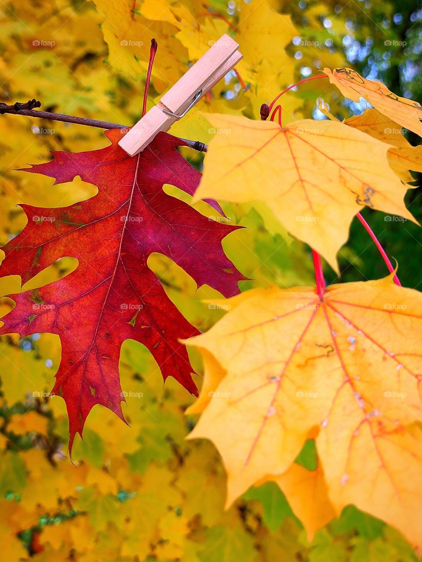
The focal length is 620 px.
closer: the wooden clothespin @ (183, 94) or the leaf stem @ (148, 73):
The wooden clothespin.
depth of pixel (151, 246):
318 mm.
pixel (233, 157) distance from viewpoint:
246 mm.
true distance the wooden clothespin @ (183, 94) to the leaf stem @ (148, 73):
65 mm.
pixel (303, 185) depth (from camera):
252 mm.
depth to pixel (409, 467):
241 mm.
distance from pixel (233, 157) to pixel (151, 246):
87 mm.
pixel (303, 185)–pixel (409, 467) distance:
118 mm.
